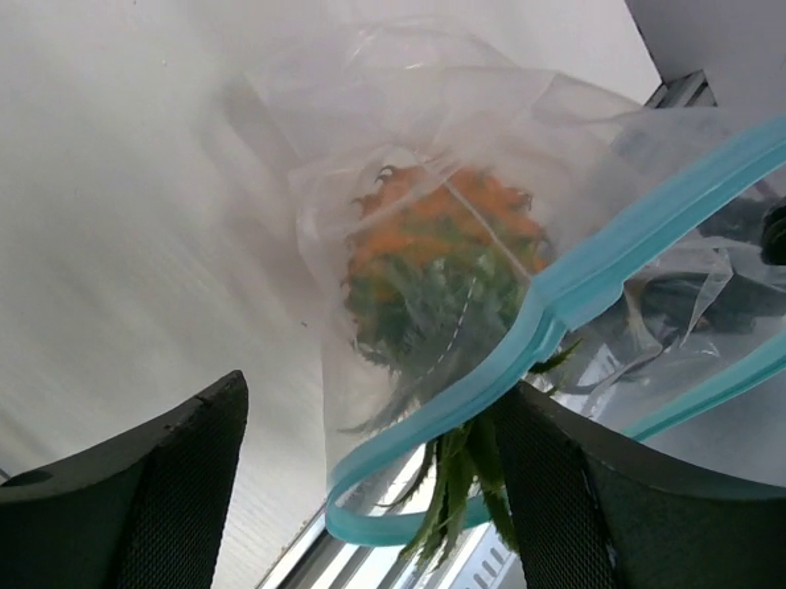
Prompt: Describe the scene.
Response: A clear plastic bag with a light blue edge lies on a pale surface, holding a spiky orange and green object that looks like a pineapple. Green leaves poke out of the bag, and two black gripper fingers reach in from the bottom of the view.

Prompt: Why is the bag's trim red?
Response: The trim isn't red; it's light blue.

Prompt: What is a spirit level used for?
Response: It is used to check whether a surface is level or upright.

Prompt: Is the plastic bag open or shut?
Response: The bag is open at its mouth.

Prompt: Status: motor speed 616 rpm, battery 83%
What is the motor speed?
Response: 616 rpm

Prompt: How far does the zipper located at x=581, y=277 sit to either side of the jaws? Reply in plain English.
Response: Just about 0.044 metres to the right.

